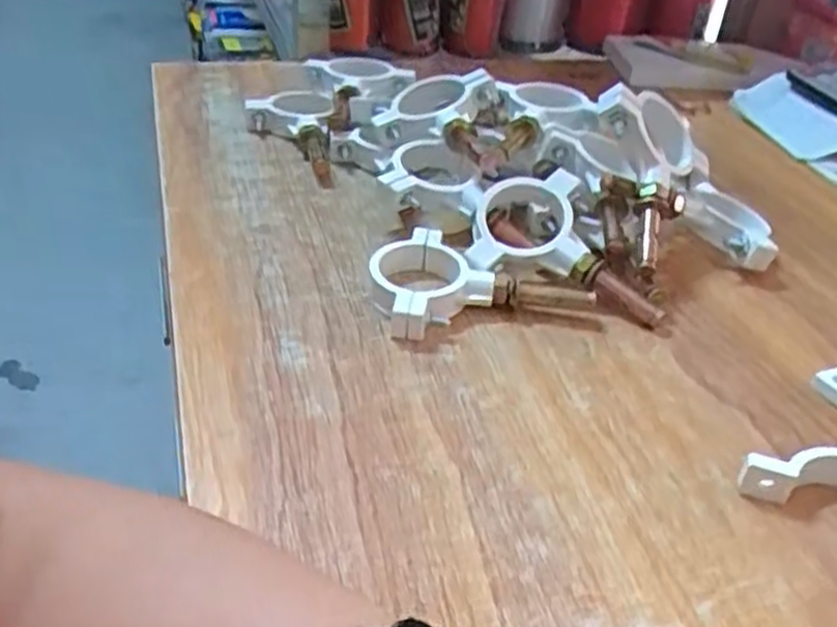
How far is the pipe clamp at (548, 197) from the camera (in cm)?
48.1
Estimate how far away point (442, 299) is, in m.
0.44
